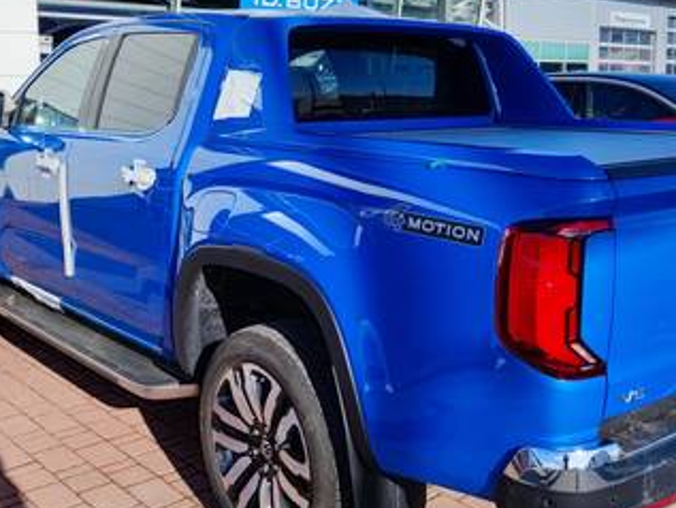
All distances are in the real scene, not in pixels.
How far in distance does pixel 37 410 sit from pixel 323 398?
2.30m

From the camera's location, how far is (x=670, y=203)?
2.24m

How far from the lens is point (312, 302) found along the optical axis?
2638 millimetres

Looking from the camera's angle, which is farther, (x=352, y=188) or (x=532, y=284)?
(x=352, y=188)

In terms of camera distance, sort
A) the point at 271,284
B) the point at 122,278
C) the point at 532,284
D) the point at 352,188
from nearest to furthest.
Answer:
the point at 532,284
the point at 352,188
the point at 271,284
the point at 122,278

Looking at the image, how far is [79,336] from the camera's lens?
13.3 ft

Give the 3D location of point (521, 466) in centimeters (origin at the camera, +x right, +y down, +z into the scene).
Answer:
(47, 54, 219)

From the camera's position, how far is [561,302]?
2.09 meters

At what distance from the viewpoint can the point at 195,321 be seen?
129 inches

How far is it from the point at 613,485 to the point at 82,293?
8.98ft

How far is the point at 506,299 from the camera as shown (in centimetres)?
215

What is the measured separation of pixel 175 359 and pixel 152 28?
4.78ft

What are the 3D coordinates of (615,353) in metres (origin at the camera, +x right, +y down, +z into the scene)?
(0.72, 0.26, 2.20)

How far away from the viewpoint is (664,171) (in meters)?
2.24

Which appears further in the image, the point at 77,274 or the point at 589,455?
the point at 77,274

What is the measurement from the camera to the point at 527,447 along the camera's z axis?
2190mm

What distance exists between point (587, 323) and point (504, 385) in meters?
0.26

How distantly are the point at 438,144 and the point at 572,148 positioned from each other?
0.61m

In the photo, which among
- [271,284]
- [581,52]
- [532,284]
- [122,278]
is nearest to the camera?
[532,284]

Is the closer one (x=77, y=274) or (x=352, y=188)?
(x=352, y=188)

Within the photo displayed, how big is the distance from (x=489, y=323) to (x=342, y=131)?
1.28 meters

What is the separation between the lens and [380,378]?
8.11 ft

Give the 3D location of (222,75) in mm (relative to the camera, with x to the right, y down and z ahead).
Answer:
(-431, -672, 3242)
